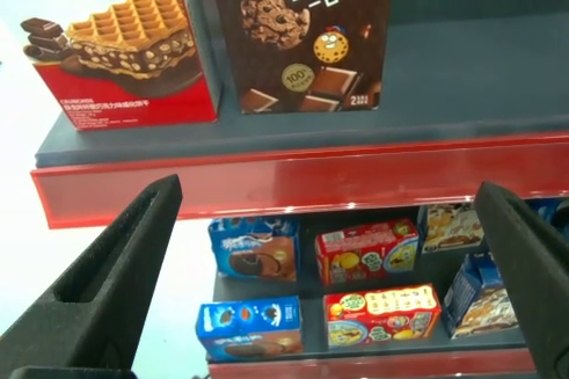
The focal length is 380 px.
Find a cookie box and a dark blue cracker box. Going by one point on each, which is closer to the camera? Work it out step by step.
Cookie box: pixel (369, 250), depth ~ 53.3 cm
Dark blue cracker box: pixel (247, 330), depth ~ 46.3 cm
Depths: 46.3 < 53.3
Closer: dark blue cracker box
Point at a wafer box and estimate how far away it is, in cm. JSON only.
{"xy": [118, 52], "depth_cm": 20.1}
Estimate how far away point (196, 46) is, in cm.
20.2
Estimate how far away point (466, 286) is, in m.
0.450
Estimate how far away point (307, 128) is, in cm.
22.6
